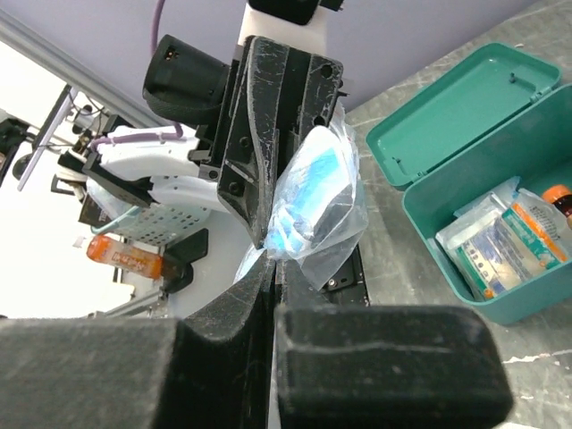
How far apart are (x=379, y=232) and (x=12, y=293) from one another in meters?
1.92

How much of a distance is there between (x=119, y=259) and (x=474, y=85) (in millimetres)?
803

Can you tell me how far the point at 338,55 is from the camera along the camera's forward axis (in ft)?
2.10

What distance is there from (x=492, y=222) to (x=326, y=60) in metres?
0.30

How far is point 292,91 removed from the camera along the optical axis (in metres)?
0.21

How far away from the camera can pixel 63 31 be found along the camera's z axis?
599 millimetres

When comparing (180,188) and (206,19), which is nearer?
(180,188)

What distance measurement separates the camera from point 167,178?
518 mm

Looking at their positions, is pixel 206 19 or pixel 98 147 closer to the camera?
pixel 98 147

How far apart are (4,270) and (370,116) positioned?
74.83 inches

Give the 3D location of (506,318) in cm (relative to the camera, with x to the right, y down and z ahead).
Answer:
(22.8, 11.4, 37.1)

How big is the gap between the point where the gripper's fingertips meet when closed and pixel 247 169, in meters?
0.07

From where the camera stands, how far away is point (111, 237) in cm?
84.4

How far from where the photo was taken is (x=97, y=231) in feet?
2.69

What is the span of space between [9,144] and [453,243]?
2.94 metres

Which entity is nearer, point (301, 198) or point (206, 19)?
point (301, 198)

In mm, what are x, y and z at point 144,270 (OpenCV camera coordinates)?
(-370, 145, 872)

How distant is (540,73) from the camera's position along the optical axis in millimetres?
400

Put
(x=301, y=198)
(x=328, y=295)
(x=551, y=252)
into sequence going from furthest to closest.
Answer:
(x=328, y=295)
(x=551, y=252)
(x=301, y=198)

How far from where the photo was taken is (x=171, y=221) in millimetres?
838

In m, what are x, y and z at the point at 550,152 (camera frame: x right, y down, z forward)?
(0.311, -0.072, 0.418)

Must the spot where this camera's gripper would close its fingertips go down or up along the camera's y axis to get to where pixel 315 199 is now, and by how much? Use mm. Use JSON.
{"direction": "up", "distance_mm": 22}

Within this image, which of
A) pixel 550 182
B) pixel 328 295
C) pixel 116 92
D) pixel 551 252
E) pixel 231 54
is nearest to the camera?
pixel 551 252

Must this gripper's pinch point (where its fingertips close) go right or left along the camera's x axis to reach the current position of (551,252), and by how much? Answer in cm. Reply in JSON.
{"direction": "right", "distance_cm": 25.6}

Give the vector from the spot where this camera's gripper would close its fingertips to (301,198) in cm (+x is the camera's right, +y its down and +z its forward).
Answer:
(0.7, -2.3, 1.0)

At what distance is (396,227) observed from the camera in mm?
545

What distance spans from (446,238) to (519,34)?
370 mm
